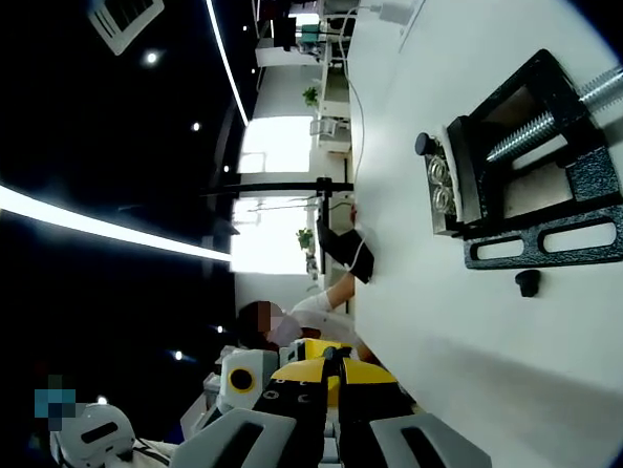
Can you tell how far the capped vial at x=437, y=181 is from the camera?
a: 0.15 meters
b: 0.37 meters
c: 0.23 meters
a: 0.15 meters
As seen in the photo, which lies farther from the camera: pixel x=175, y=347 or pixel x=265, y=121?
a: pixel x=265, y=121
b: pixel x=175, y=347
a: pixel x=265, y=121
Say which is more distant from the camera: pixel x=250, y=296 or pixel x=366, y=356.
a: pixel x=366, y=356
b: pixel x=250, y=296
b: pixel x=250, y=296
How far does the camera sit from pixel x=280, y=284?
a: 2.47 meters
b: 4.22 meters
b: 4.22 meters
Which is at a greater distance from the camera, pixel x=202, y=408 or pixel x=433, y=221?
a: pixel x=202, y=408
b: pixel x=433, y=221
a: pixel x=202, y=408
